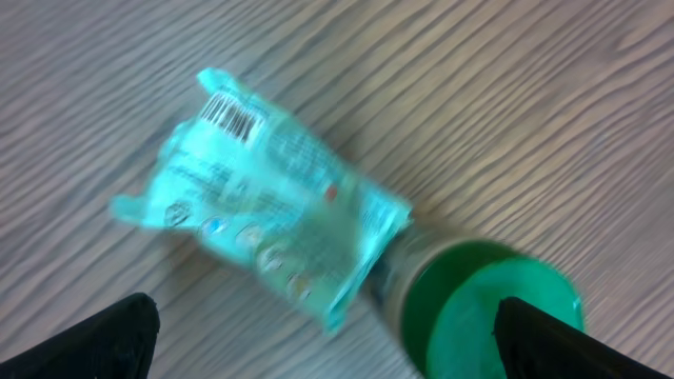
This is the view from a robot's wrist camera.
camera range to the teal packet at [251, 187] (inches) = 6.0
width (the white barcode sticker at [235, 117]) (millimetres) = 15
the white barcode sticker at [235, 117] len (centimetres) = 2.4
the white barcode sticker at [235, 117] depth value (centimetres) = 15.0
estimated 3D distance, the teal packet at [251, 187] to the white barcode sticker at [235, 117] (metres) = 0.032
